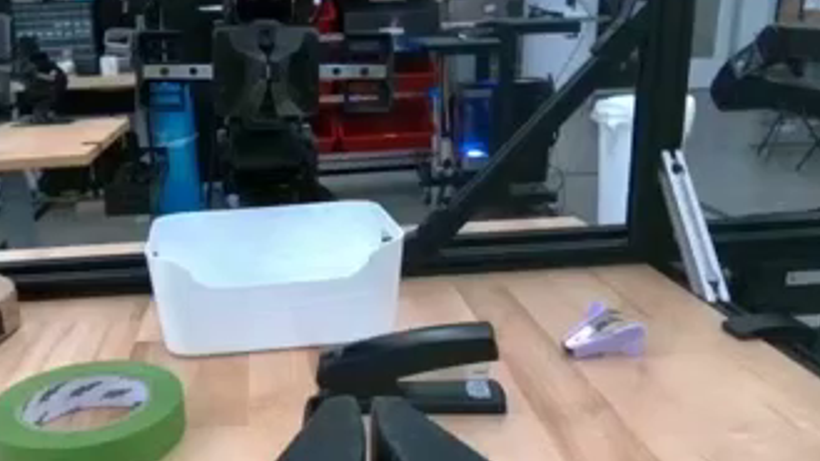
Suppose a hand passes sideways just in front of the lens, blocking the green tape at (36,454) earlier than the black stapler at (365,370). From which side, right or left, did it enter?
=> Left
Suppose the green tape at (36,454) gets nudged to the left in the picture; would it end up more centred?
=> No
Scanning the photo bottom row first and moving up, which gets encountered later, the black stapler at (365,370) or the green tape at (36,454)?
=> The black stapler
